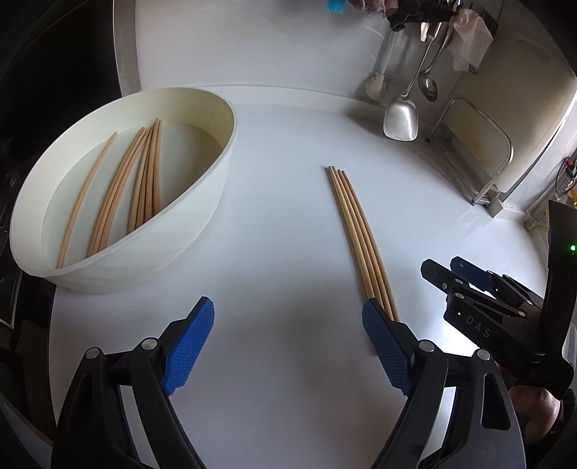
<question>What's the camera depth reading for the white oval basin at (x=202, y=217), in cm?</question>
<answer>17.1 centimetres</answer>
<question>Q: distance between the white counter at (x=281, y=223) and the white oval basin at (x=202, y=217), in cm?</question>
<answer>8.5 centimetres</answer>
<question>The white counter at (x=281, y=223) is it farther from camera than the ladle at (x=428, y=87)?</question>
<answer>no</answer>
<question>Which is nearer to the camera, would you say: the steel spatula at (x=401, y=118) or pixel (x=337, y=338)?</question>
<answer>pixel (x=337, y=338)</answer>
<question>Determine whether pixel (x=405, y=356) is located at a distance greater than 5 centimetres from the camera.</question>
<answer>yes</answer>
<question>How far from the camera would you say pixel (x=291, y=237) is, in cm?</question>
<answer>22.0 centimetres</answer>
